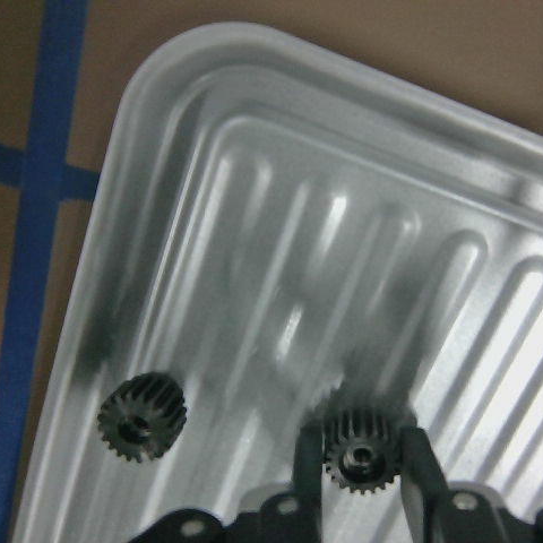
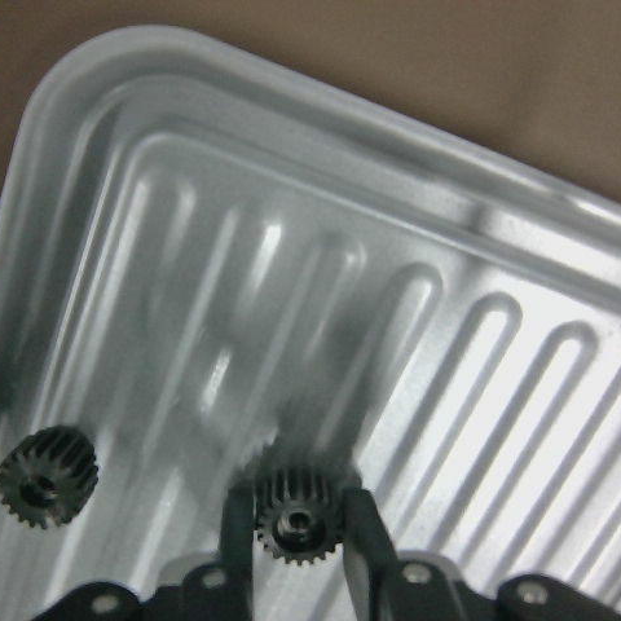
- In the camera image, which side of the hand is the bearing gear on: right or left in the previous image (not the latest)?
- Left.
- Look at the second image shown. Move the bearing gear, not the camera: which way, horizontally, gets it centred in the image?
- Right.
